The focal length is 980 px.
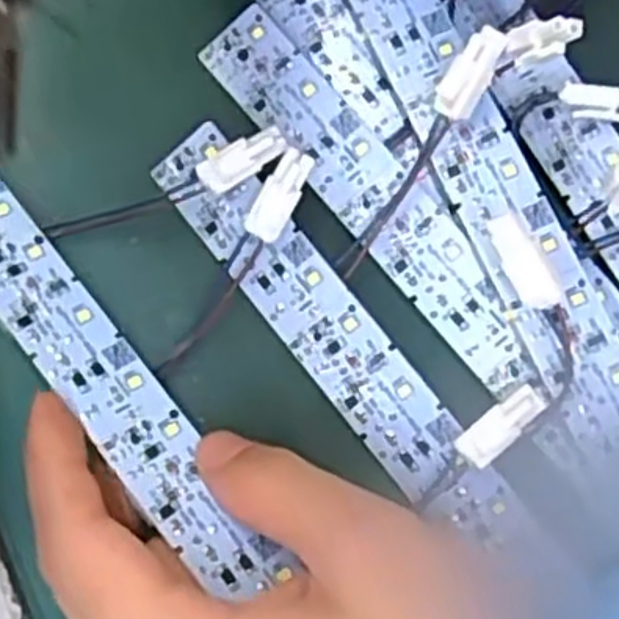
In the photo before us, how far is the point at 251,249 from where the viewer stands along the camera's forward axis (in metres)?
0.28

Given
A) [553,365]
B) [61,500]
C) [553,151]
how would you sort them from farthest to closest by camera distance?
[553,151] → [553,365] → [61,500]

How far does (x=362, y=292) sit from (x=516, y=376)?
50mm

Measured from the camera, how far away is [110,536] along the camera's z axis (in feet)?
0.73

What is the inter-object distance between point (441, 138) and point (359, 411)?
3.17 inches

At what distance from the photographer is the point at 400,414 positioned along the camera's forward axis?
27.4 centimetres

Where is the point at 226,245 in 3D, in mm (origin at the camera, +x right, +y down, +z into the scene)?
(-24, -19, 284)

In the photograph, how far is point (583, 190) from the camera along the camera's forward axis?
0.29 metres

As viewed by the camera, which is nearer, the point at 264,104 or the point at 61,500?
the point at 61,500

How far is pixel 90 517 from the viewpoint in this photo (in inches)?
8.86

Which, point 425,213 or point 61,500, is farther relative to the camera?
point 425,213

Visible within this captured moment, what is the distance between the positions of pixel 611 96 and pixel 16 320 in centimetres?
18.0

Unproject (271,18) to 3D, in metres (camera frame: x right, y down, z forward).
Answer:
(-0.011, -0.089, 0.293)

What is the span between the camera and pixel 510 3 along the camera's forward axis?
0.29 m

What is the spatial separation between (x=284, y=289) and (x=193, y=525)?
0.07 meters

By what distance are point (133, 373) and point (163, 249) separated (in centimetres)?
4.7

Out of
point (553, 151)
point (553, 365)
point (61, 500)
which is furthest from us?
point (553, 151)

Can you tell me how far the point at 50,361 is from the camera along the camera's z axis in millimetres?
263

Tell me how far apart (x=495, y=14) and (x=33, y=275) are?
0.16m

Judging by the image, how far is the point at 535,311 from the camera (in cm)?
26.8

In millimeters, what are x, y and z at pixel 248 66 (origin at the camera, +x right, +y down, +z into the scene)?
(-18, -73, 292)

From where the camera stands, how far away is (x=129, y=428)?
0.854 ft
